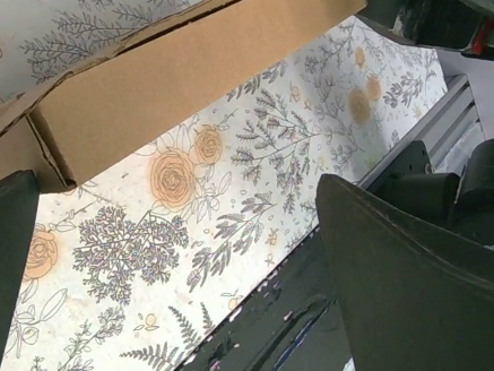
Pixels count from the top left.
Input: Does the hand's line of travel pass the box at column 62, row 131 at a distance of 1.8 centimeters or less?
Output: No
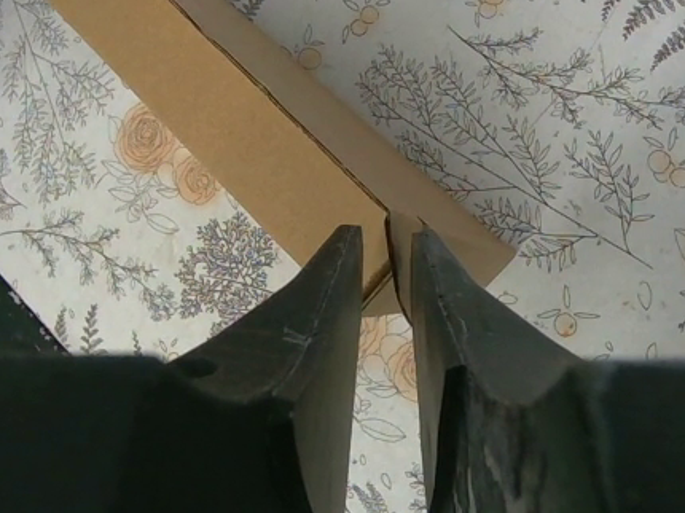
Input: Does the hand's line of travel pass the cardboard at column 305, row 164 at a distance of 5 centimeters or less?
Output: Yes
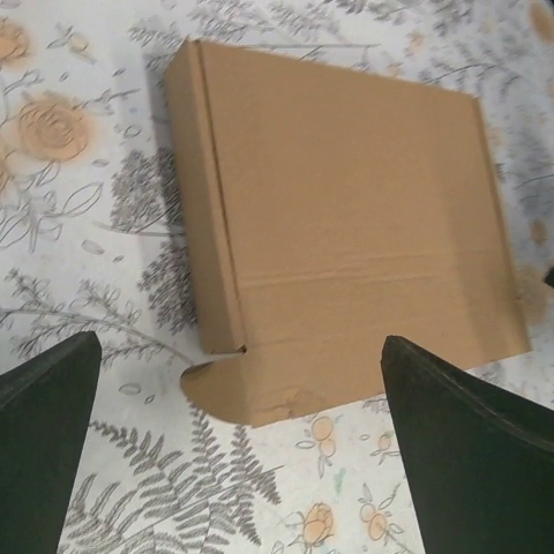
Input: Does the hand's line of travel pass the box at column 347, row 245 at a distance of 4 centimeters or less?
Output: No
